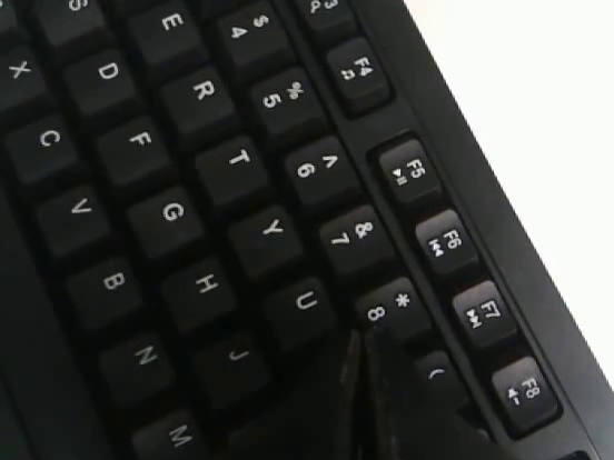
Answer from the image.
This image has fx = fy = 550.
- Give the horizontal offset in the image from the fingertips to the key at (137, 371).
(1) 5 centimeters to the left
(2) 5 centimeters to the right
- (1)
- how far to strafe and how far to raise or lower to aim at the keyboard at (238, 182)
(1) 3 centimeters to the right, then 4 centimeters up
(2) 3 centimeters to the right, then 4 centimeters down
(3) 3 centimeters to the left, then 4 centimeters up
(4) 3 centimeters to the left, then 4 centimeters down
- (3)
- What's the camera's distance to the keyboard?
(1) 6 centimeters
(2) 3 centimeters
(3) 13 centimeters
- (3)
